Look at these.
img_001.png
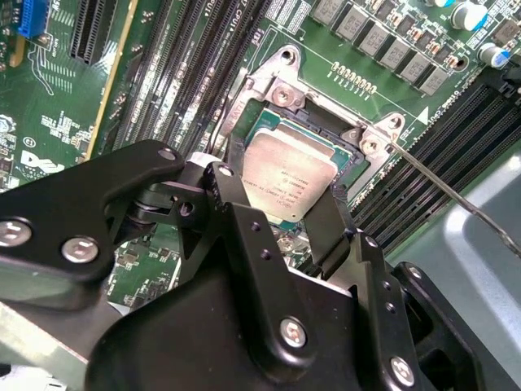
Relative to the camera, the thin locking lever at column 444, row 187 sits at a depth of 0.113 metres.
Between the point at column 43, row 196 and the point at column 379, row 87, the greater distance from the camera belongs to the point at column 379, row 87.
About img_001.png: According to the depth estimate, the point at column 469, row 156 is 0.150 metres from the camera.
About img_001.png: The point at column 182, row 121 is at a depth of 0.138 metres.
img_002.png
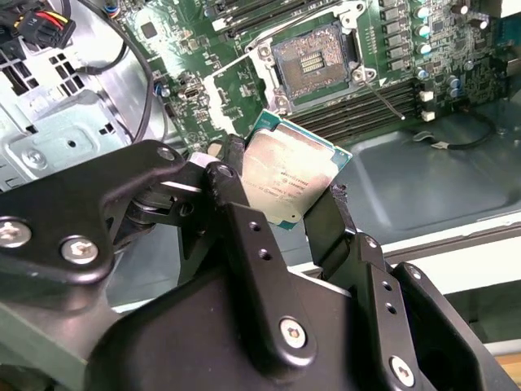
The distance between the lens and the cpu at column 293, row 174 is 0.146 metres.
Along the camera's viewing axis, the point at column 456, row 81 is 0.279 metres out.
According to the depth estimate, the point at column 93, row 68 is 0.297 metres from the camera.
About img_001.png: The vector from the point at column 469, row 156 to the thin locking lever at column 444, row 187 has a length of 0.051 metres.
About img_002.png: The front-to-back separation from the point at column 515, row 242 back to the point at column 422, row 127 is 0.111 metres.
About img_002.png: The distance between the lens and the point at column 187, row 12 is 0.260 metres.
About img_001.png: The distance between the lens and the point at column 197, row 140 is 0.143 metres.
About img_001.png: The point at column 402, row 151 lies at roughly 0.134 metres from the camera.
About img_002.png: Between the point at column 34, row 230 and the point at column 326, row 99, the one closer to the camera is the point at column 34, row 230.
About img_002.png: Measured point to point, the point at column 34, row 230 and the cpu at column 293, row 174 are 0.104 metres apart.
